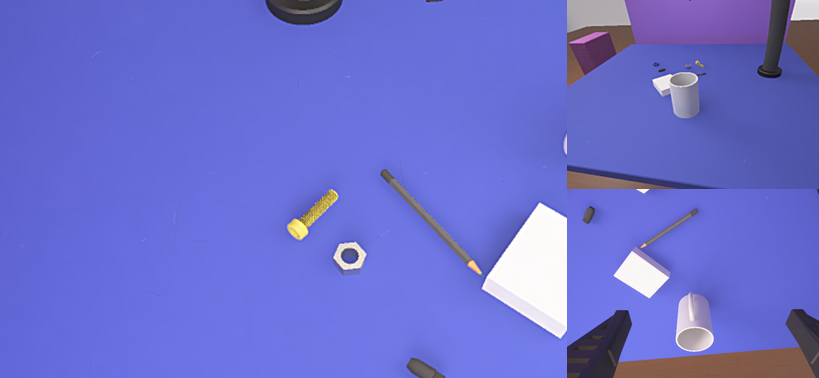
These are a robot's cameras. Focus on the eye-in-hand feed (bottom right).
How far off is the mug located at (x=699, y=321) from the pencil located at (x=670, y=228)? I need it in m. 0.193 metres
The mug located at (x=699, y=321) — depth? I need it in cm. 33.9 centimetres
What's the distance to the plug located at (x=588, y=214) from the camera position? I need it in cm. 29.9 centimetres
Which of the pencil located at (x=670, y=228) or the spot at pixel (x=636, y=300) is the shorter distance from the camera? The pencil located at (x=670, y=228)
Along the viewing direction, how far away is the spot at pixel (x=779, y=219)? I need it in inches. 12.6 inches
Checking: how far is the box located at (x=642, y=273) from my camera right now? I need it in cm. 35.1 centimetres
